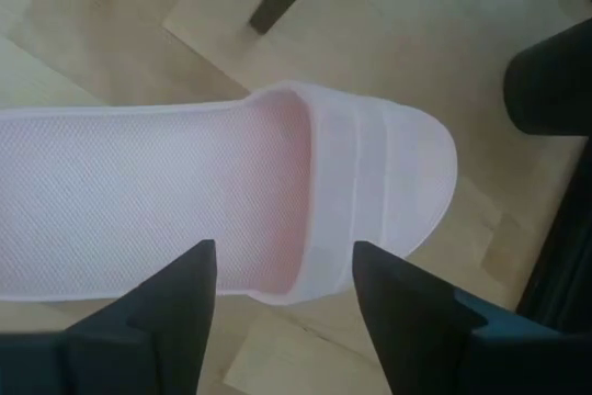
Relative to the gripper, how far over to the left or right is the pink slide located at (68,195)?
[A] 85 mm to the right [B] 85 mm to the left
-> [B]
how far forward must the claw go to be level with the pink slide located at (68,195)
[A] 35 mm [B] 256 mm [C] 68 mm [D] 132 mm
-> [A]
